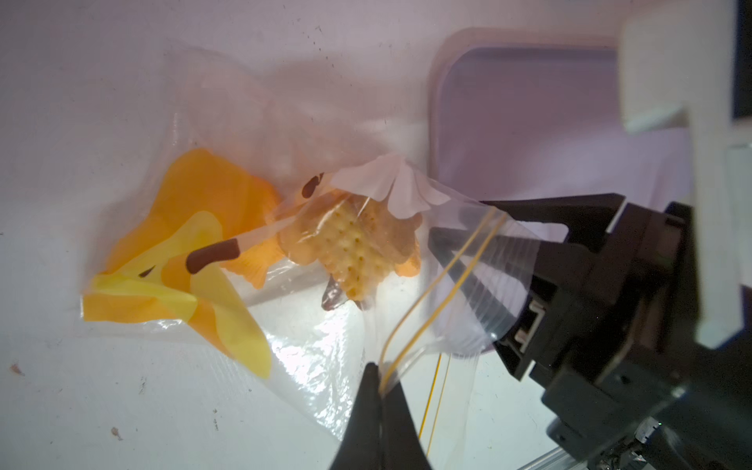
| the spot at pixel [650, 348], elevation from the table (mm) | 130 |
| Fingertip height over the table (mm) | 98 |
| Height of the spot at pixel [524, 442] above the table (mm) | 0 |
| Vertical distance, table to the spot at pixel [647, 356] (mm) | 131 |
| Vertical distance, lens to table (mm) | 172 |
